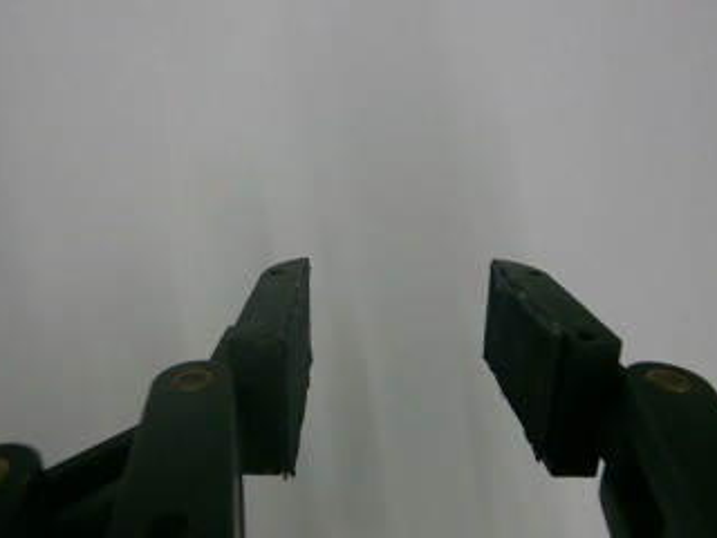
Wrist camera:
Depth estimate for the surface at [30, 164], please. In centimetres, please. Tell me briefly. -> The depth of the surface at [30, 164] is 15.7 centimetres.
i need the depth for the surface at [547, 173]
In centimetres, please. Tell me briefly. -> The surface at [547, 173] is at a depth of 20.4 centimetres.
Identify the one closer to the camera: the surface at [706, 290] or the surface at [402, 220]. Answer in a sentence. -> In the depth comparison of the surface at [706, 290] and the surface at [402, 220], the closer one is the surface at [402, 220].
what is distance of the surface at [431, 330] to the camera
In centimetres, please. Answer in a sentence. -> The distance between the lens and the surface at [431, 330] is 18.5 centimetres.
